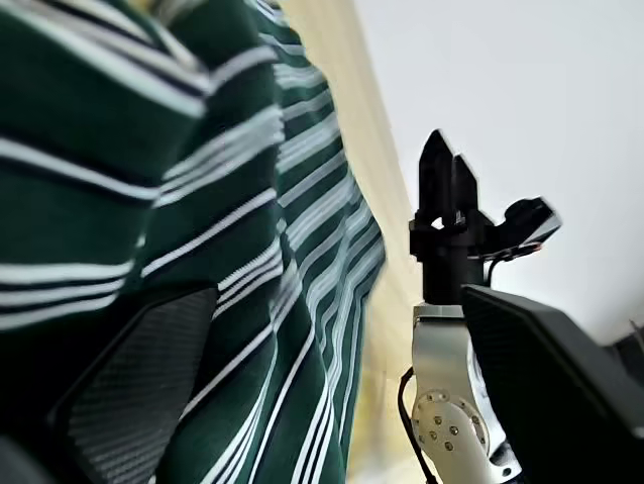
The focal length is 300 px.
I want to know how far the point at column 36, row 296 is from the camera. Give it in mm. It's roughly 64 mm from the lens.
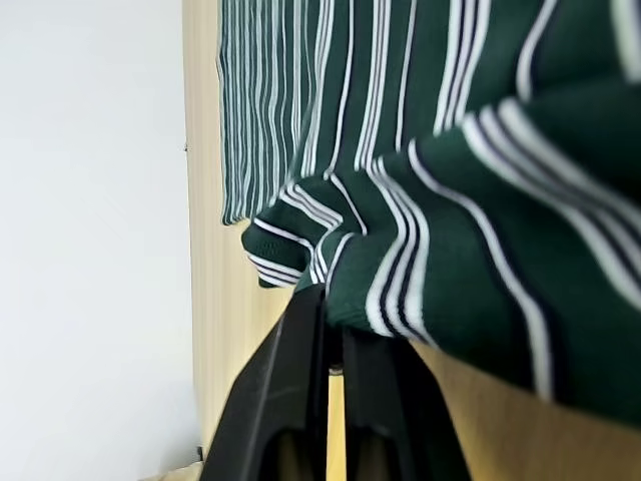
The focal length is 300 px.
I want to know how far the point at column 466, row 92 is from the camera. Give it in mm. It's roughly 76 mm from the lens.
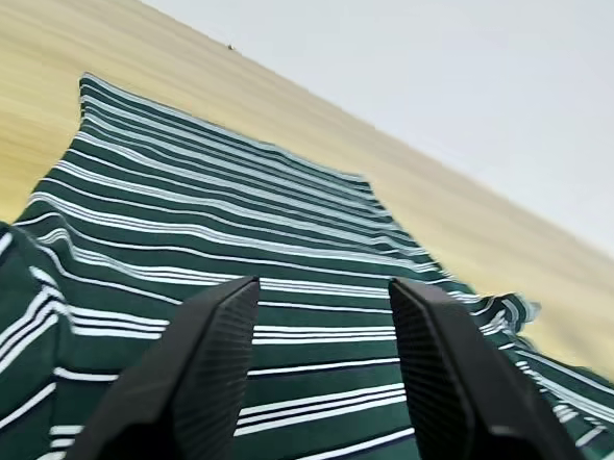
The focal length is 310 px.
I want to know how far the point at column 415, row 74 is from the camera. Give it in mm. It's roughly 650 mm from the lens.
